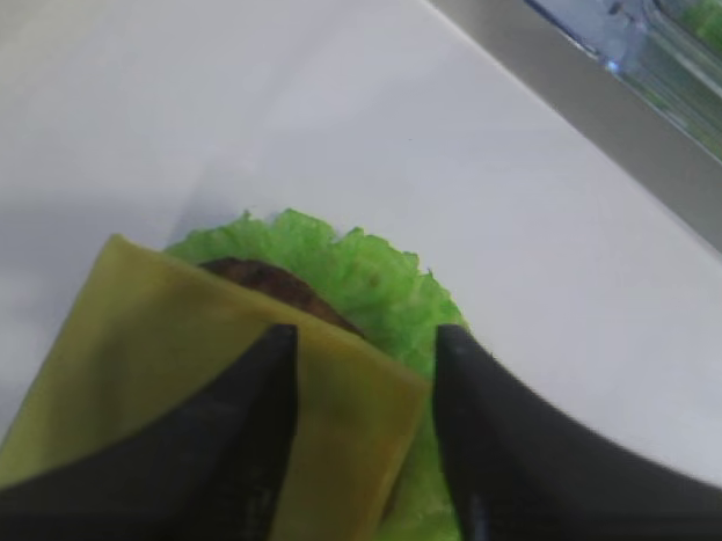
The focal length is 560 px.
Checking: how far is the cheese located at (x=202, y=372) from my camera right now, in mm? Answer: 142
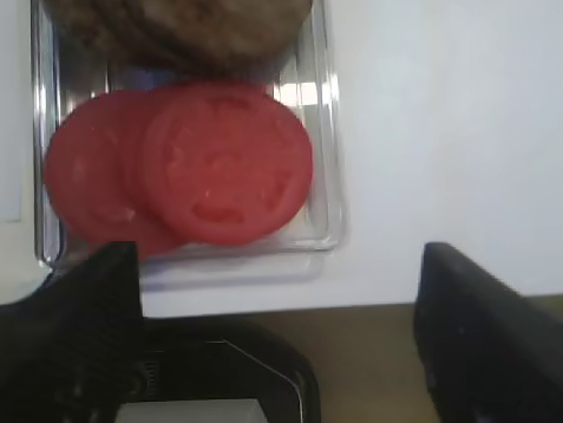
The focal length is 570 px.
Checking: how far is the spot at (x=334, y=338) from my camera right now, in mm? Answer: 1079
